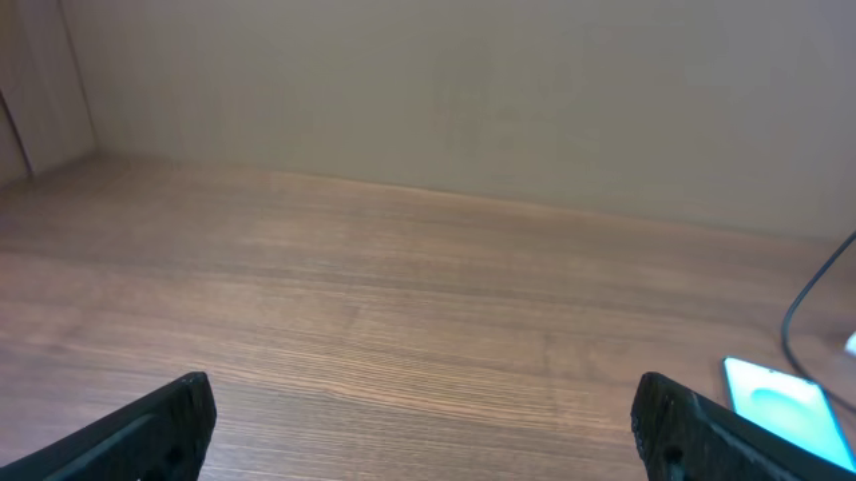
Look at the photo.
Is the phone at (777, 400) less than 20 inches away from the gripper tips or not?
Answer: yep
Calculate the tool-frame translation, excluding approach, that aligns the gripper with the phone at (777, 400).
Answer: 10.6 inches to the right / 7.2 inches down
